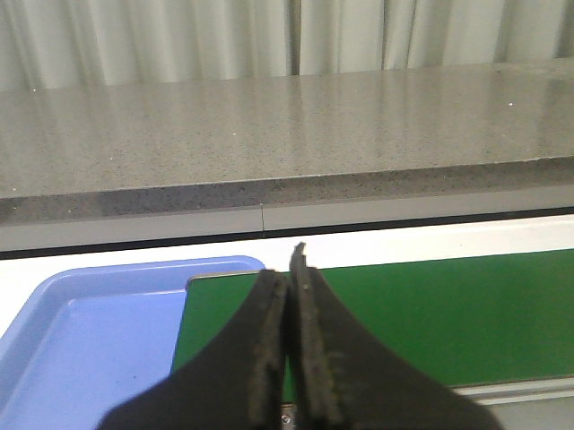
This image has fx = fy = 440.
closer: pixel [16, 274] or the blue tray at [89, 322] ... blue tray at [89, 322]
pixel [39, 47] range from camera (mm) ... 1064
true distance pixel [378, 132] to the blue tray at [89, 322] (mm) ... 506
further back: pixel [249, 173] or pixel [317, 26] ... pixel [317, 26]
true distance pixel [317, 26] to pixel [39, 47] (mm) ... 678
